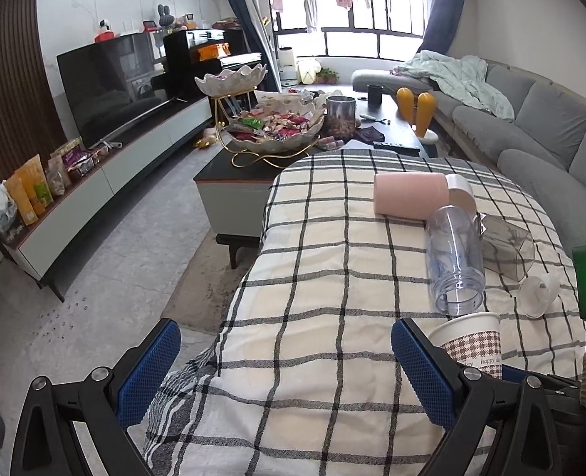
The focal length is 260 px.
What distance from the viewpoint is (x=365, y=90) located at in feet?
6.849

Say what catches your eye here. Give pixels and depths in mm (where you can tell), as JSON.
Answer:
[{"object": "grey sofa", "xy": [537, 132]}, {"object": "snack bowl", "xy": [275, 124], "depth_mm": 678}]

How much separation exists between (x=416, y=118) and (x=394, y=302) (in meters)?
1.303

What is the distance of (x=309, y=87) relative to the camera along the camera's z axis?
3.596 meters

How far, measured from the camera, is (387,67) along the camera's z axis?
11.799ft

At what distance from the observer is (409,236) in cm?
32.8

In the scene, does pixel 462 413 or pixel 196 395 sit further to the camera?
pixel 196 395

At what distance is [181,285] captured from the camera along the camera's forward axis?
0.910m

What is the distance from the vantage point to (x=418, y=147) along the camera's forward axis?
0.725 m

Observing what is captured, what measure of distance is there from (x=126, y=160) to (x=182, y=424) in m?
1.528

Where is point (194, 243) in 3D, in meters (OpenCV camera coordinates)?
(-0.438, 0.024, 1.083)

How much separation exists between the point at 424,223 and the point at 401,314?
0.166m

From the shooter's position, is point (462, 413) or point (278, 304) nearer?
point (462, 413)

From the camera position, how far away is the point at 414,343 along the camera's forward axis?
0.085 metres

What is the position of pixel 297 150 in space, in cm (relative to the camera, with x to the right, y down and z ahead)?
(1.4, -22.7, 63.3)

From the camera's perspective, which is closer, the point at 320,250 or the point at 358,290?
the point at 358,290

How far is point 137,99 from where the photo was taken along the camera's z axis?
4.936 ft

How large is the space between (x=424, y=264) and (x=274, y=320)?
0.643ft
